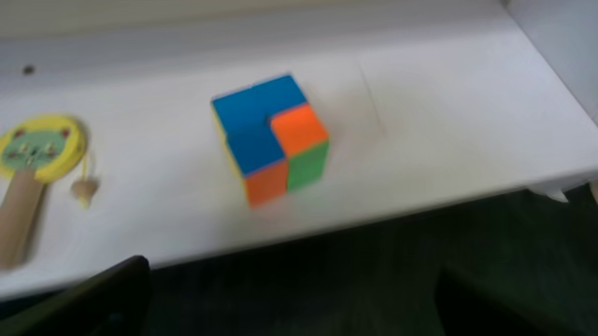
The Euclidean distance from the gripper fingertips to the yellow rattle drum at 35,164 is two hundred one millimetres.
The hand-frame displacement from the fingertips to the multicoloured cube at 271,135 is sixteen millimetres to the left, eleven millimetres up and eighty-four millimetres forward.
